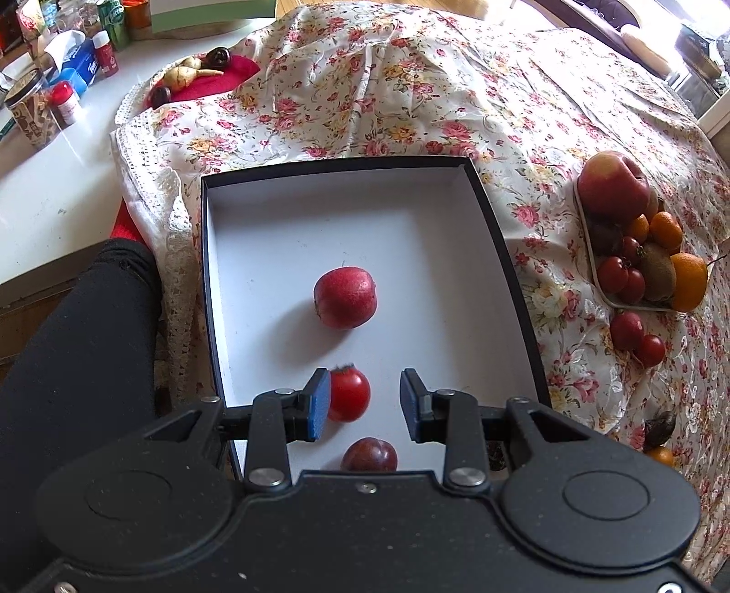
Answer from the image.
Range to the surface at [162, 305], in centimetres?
Maybe 23.2 centimetres.
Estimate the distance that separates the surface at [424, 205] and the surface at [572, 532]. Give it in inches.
Best guess: 10.5 inches.
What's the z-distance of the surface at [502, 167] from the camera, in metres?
The surface at [502, 167] sits about 0.287 metres away.
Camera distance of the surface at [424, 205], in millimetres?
280 millimetres, roughly.
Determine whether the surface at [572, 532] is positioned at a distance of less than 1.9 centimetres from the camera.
No.
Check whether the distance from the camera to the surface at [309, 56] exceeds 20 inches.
No.
